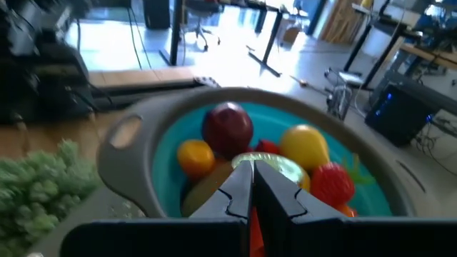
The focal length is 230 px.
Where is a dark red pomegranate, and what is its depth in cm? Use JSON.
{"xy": [227, 129], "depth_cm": 19.1}
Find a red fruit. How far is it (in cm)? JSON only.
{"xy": [332, 184], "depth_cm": 16.8}
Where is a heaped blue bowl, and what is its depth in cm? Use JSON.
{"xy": [153, 188], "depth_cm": 12.5}
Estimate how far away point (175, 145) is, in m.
0.187
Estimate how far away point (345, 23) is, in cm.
488.0
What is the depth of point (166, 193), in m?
0.159
